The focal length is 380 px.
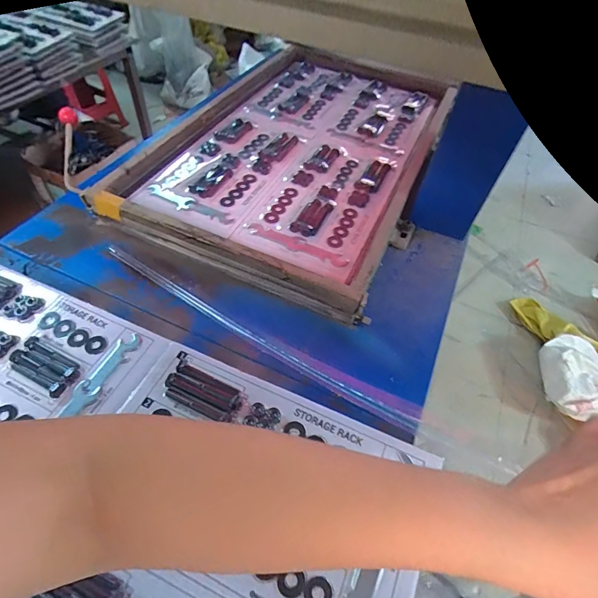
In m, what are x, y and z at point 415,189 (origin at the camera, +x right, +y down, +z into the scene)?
(0.194, -0.184, 0.634)

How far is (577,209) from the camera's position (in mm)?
2257

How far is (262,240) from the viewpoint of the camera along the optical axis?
0.594 metres

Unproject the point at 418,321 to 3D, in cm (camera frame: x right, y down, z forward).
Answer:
(17.2, 3.3, 54.6)

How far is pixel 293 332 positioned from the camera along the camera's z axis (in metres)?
0.551

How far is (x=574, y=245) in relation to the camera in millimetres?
2161

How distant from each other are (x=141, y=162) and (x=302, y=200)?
0.975 ft

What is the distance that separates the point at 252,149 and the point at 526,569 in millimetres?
715

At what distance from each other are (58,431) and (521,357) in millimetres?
1743

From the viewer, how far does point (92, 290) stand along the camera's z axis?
549 millimetres

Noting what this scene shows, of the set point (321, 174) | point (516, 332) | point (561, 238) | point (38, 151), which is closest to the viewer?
point (321, 174)

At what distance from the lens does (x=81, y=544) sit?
7.04 inches

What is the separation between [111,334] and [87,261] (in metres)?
0.180

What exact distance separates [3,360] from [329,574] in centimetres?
41.8

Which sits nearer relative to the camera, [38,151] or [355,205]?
[355,205]

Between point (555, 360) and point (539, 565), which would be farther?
point (555, 360)

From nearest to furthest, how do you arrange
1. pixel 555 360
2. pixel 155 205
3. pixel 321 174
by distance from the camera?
pixel 155 205 < pixel 321 174 < pixel 555 360

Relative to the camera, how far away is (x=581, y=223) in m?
2.221

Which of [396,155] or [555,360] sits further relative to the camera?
[555,360]

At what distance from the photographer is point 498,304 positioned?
70.53 inches

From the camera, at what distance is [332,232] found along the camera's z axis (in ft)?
1.995

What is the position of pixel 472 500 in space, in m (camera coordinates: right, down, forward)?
(0.093, 0.108, 0.203)

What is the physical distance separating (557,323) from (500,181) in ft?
3.741
